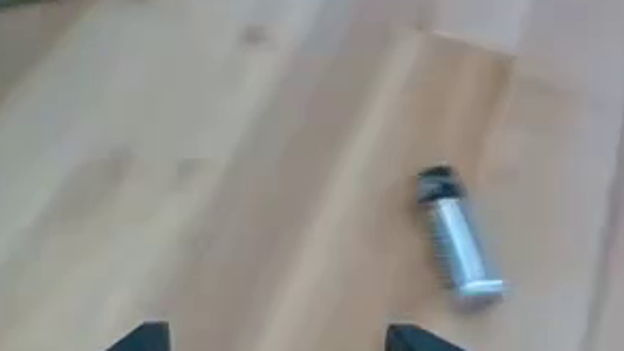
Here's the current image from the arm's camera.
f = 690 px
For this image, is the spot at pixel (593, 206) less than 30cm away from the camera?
Yes
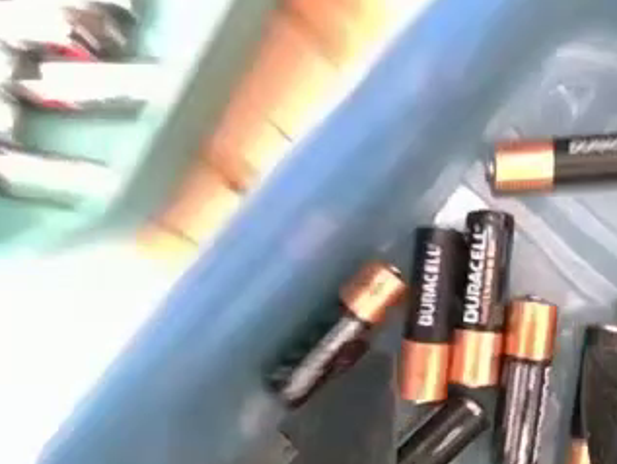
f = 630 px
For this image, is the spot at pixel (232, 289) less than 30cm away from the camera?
Yes
